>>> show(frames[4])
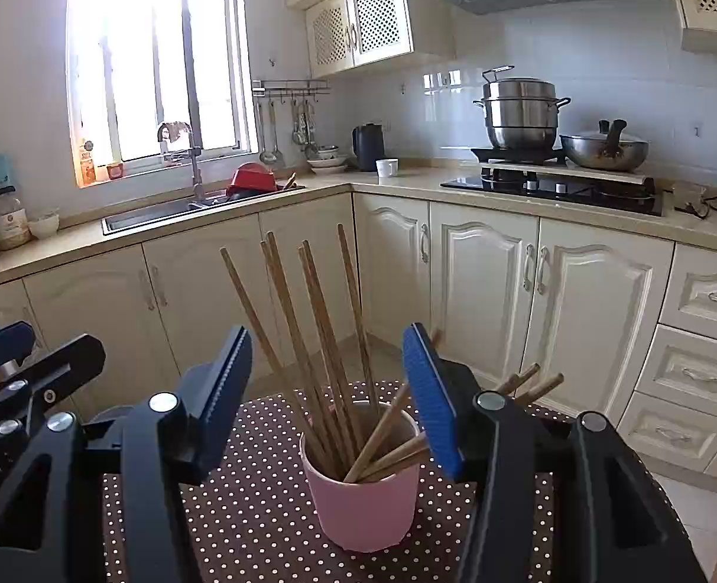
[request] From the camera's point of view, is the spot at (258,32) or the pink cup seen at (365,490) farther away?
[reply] the spot at (258,32)
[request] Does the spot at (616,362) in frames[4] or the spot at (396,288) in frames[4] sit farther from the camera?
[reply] the spot at (396,288) in frames[4]
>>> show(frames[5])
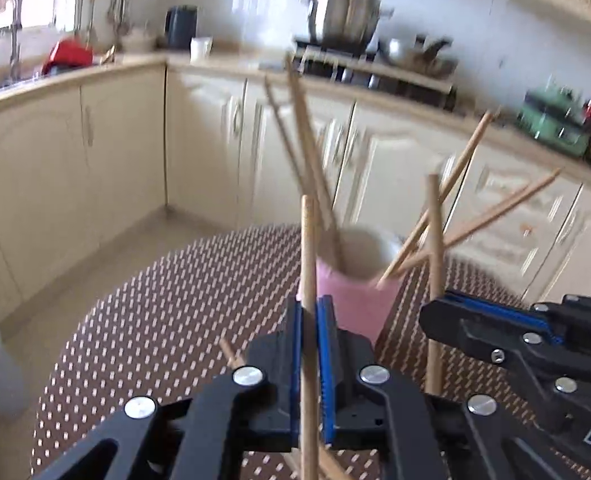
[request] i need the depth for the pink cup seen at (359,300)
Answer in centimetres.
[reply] 24.0 cm
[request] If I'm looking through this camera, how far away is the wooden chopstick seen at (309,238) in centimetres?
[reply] 14.8 cm
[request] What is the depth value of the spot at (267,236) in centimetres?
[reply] 45.2 cm
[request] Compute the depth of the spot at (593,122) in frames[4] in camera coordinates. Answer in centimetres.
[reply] 110.4 cm
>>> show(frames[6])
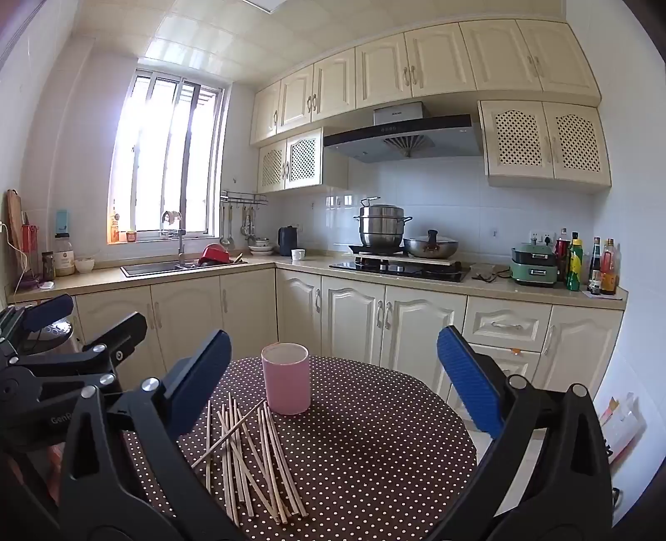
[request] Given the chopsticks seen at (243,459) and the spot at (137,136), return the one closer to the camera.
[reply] the chopsticks seen at (243,459)
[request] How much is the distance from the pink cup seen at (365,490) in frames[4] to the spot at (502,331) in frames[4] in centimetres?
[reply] 107.1 cm
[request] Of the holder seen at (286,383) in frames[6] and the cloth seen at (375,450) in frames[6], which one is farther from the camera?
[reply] the holder
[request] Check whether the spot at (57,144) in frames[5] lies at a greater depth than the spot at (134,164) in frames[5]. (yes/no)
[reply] no
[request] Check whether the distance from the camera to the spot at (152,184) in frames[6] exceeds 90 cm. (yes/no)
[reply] yes
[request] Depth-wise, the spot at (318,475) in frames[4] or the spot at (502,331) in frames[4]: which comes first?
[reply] the spot at (318,475) in frames[4]
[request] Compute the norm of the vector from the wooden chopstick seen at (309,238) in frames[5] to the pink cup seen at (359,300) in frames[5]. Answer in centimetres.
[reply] 10.9 cm
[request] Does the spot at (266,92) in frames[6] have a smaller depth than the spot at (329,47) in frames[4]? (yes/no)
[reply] no
